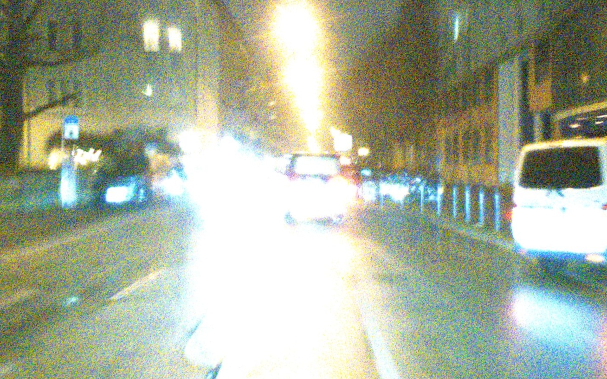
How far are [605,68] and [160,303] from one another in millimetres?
20920

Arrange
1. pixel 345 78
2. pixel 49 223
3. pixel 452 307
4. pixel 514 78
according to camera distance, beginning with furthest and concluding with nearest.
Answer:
pixel 514 78 → pixel 345 78 → pixel 49 223 → pixel 452 307

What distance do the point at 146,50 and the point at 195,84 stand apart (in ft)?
14.7

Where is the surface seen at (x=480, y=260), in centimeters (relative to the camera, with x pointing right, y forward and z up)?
(302, 1277, -115)

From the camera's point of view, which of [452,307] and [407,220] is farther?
[407,220]

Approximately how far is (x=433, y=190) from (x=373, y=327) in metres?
22.2

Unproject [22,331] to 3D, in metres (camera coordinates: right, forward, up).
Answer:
(-2.55, 6.90, -1.23)

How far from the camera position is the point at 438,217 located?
916 inches

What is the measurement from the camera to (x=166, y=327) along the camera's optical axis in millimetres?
7215

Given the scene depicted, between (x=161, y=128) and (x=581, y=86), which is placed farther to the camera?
(x=161, y=128)

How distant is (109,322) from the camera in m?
7.43

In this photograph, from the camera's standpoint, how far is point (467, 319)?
7774mm

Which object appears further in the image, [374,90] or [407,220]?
[374,90]

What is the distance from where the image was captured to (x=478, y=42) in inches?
1956

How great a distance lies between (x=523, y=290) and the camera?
9.57 meters

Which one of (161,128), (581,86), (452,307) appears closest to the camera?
(452,307)

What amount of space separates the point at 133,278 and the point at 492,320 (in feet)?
16.7

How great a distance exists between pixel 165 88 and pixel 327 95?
17713 mm

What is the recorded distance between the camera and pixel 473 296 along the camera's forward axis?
9.26m

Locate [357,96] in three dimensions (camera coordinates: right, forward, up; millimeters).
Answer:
(2574, 35935, 4293)

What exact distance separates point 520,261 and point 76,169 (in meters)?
19.8

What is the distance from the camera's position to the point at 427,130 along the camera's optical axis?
149ft

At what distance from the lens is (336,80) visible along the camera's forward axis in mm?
35804
